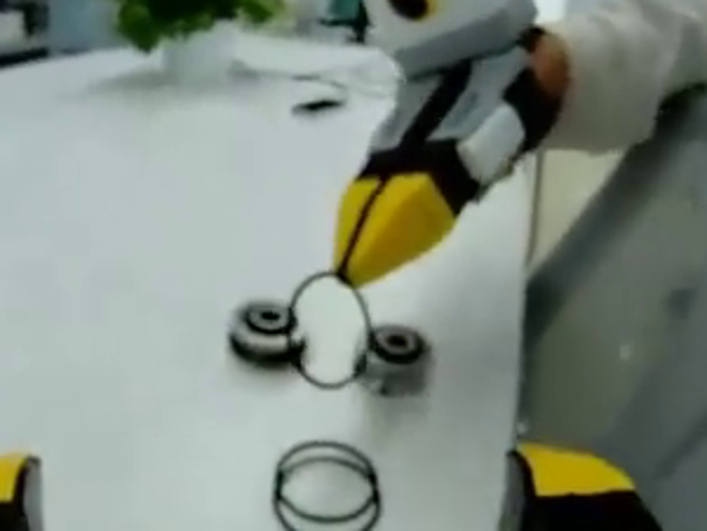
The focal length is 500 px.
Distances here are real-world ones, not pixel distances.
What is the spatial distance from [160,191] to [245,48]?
3.726 ft

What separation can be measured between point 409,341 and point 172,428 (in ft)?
0.415

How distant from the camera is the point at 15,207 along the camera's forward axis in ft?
1.165

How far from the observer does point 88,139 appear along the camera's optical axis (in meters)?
0.532

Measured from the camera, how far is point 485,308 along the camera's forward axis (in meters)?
0.337

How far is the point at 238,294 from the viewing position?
1.005 feet

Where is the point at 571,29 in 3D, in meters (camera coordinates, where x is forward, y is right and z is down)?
(0.254, 0.135, -0.134)

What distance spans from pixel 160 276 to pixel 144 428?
0.131 metres

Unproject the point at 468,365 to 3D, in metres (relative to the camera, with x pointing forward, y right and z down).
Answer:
(0.282, 0.068, 0.058)

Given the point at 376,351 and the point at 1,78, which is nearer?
the point at 376,351

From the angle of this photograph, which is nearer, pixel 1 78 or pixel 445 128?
pixel 445 128

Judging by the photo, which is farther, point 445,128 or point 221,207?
point 221,207

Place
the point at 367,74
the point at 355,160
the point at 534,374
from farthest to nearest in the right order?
the point at 367,74 → the point at 355,160 → the point at 534,374

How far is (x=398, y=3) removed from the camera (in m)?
0.220

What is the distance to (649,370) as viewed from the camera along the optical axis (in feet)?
0.713

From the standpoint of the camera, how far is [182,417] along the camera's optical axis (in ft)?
0.704

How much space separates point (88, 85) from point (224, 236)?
0.674 meters

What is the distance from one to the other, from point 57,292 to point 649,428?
1.092ft

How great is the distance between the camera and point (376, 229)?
19.2cm

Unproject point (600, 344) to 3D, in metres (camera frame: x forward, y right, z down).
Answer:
(0.277, 0.151, 0.049)

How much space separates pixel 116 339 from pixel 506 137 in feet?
0.725

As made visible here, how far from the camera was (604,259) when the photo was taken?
32.1cm

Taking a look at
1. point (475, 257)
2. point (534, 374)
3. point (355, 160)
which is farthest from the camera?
point (355, 160)
